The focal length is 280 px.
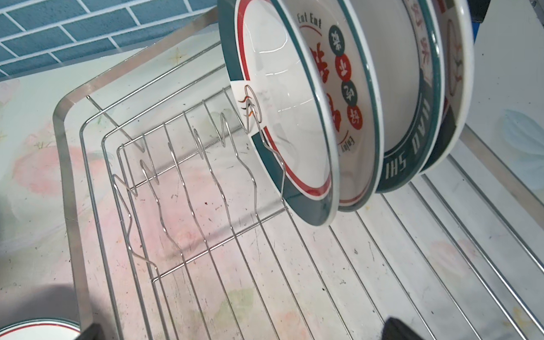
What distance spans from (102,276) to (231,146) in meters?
0.223

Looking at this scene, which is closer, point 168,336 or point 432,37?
point 432,37

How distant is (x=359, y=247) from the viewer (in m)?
0.300

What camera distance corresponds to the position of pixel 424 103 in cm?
17.7

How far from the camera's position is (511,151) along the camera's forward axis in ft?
1.049

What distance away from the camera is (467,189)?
0.311m

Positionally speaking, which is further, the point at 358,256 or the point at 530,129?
the point at 530,129

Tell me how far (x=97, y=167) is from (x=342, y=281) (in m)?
0.352

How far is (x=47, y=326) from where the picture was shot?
286mm

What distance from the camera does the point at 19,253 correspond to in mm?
345

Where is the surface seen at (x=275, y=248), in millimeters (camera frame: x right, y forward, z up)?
(2, 309, -81)

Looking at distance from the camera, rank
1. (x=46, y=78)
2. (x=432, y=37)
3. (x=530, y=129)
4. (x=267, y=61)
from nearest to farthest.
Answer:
1. (x=432, y=37)
2. (x=267, y=61)
3. (x=530, y=129)
4. (x=46, y=78)

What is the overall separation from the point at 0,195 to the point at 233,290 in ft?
1.291

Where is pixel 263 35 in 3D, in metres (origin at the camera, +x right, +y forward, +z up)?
(-0.008, 0.233, 0.103)

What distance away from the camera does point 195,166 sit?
0.357m

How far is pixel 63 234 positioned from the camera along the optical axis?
0.346 m

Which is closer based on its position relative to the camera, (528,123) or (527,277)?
(527,277)

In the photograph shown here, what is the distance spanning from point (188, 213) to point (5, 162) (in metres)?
0.339

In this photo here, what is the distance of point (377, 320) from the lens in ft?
0.906

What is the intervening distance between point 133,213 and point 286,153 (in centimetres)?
21.7

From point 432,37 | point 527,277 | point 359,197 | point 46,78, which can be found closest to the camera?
point 432,37

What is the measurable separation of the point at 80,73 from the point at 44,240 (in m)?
0.266

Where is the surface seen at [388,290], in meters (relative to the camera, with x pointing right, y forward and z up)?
(0.111, 0.284, -0.110)
